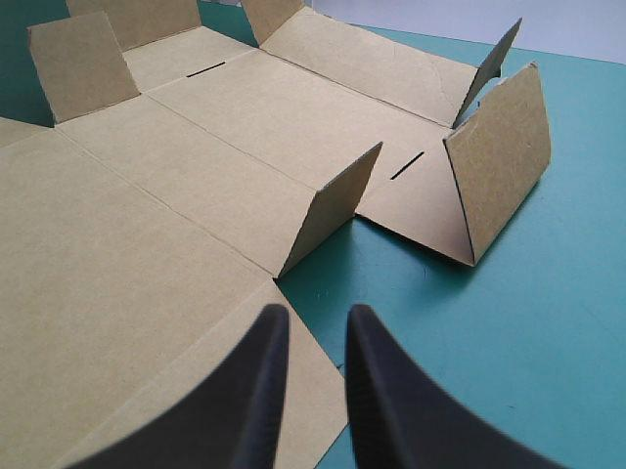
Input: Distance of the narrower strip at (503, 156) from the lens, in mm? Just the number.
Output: 384
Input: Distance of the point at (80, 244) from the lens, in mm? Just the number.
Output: 346
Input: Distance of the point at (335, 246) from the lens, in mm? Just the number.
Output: 369
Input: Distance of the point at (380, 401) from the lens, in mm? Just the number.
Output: 78
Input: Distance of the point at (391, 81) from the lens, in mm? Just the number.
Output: 577
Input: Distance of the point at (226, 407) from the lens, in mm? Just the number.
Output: 74
